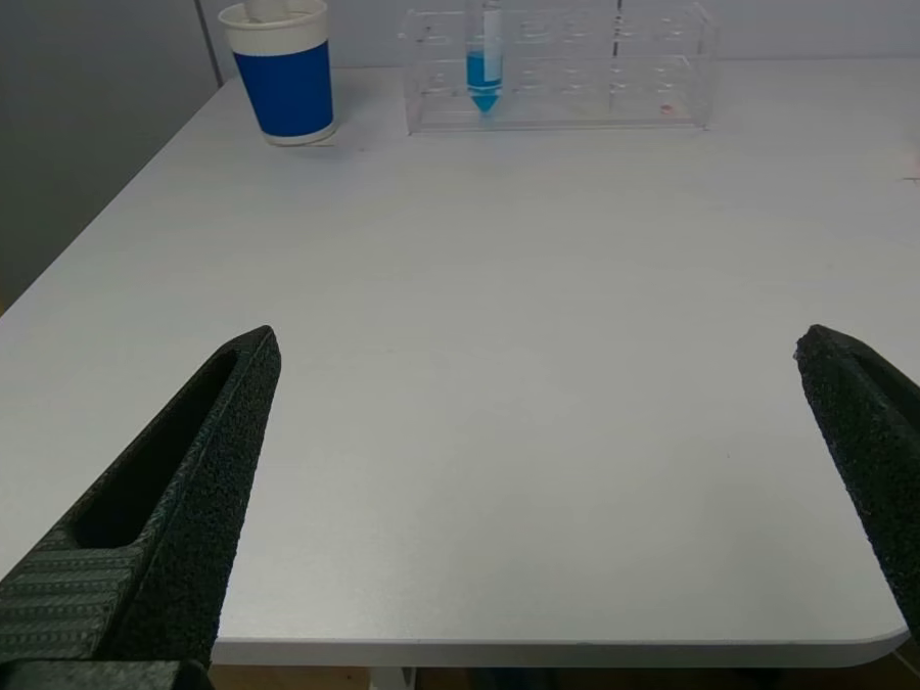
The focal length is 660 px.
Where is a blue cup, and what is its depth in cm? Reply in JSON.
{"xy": [281, 74], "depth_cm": 48.3}
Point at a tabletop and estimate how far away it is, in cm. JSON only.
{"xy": [504, 409], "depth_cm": 29.1}
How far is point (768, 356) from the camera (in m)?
0.310
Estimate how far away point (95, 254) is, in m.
0.410
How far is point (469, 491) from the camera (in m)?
0.259
